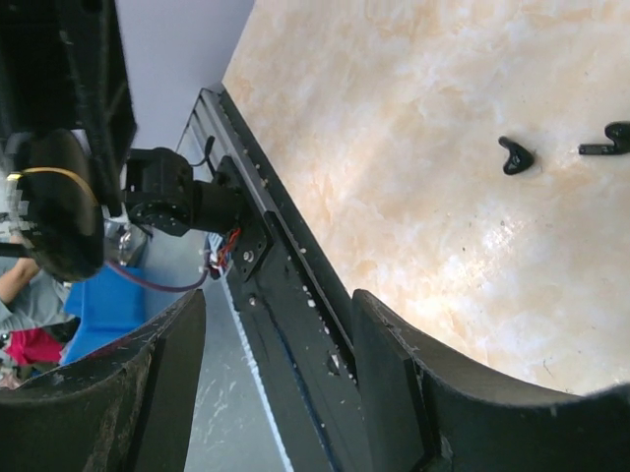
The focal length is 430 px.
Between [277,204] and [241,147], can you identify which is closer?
[277,204]

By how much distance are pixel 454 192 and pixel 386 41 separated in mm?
170

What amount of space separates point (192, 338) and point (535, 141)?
0.798ft

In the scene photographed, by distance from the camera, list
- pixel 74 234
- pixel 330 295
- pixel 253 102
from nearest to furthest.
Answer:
pixel 74 234, pixel 330 295, pixel 253 102

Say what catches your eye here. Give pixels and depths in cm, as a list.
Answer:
- case (56, 208): 11.8 cm

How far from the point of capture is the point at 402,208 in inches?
13.64

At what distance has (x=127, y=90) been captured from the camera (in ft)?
0.68

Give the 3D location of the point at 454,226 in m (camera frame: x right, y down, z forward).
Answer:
(0.098, -0.006, 0.306)

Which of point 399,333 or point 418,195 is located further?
point 418,195

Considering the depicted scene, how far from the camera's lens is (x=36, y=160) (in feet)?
0.39

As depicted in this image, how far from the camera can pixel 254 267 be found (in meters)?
0.50

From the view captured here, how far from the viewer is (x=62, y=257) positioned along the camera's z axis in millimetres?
130

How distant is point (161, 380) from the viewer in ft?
0.30

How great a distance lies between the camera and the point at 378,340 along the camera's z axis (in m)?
0.11

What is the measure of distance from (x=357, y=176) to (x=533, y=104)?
6.19 inches

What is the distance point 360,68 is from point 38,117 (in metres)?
0.30

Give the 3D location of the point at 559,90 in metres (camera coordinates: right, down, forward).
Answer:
(0.146, -0.087, 0.262)

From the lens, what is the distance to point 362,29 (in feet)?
1.38
